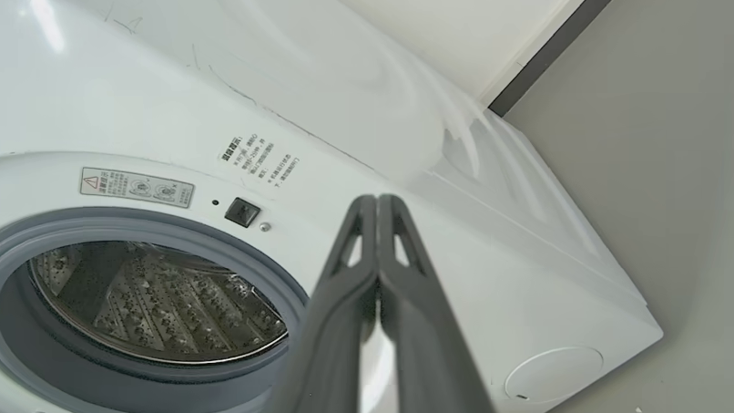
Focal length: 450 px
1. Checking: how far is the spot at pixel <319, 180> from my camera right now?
13.1 inches.
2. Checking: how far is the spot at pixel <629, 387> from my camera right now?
20.7 inches.
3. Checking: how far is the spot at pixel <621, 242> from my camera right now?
24.2 inches.
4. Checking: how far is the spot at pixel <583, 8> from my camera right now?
33.3 inches.
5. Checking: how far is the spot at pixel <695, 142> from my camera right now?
22.8 inches.
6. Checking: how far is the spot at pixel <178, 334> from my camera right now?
26.0 inches.
